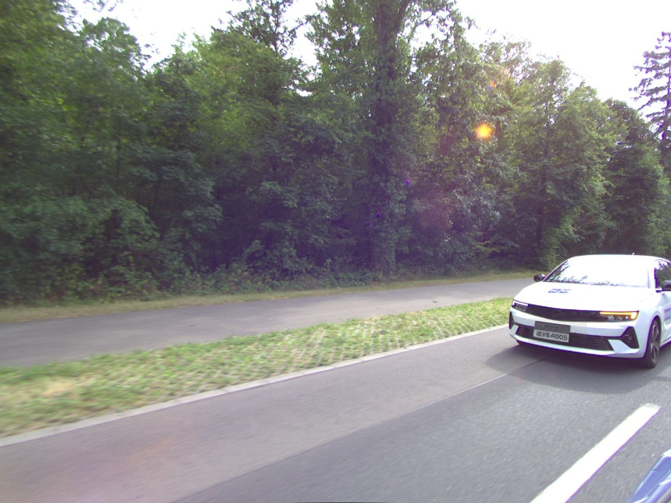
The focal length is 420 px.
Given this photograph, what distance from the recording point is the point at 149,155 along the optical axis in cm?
1179

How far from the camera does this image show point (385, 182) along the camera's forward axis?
16.0 meters

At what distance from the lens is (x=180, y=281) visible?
11.9 metres

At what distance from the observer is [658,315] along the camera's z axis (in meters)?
5.41

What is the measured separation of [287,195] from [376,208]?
200 inches

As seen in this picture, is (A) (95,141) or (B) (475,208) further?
(B) (475,208)

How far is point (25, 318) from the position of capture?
740cm

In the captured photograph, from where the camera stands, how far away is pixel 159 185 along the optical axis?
42.9 feet

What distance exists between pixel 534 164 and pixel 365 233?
31.7 ft

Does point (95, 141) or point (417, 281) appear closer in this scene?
point (95, 141)

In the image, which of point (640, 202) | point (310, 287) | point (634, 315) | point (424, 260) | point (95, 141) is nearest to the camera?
point (634, 315)

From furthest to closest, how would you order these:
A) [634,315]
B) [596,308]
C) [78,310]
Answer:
[78,310], [596,308], [634,315]

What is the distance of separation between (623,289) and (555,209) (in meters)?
19.1

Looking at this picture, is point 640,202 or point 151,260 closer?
point 151,260

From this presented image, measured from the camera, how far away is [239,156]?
1536cm

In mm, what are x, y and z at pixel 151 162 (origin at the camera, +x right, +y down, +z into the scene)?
(-5295, -2479, 12040)

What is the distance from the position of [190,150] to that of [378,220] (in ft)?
24.6

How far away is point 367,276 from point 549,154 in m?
14.6

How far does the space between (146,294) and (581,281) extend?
9.31m

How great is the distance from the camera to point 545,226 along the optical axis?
25444 millimetres

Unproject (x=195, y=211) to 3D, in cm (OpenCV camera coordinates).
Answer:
(-411, -114, 1228)

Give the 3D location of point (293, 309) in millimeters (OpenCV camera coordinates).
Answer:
(-901, 1214, 9052)

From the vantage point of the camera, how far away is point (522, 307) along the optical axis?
6116 millimetres
